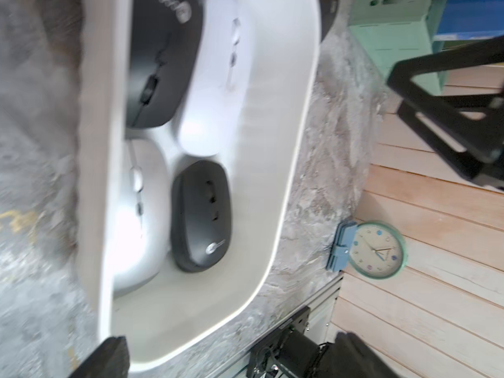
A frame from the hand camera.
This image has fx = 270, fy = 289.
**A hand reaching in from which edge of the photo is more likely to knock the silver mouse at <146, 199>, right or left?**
left

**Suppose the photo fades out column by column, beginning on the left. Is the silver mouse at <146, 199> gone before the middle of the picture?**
yes

